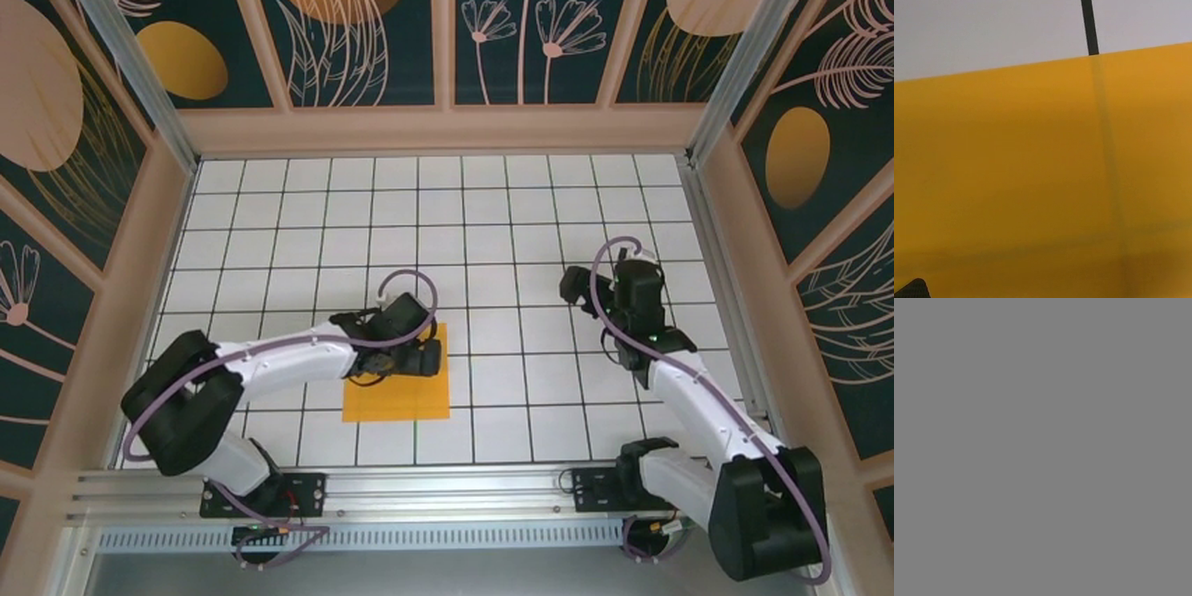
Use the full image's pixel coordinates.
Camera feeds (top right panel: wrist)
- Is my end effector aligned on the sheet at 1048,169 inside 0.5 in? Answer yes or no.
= no
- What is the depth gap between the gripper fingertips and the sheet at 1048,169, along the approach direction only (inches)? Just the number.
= 1.5
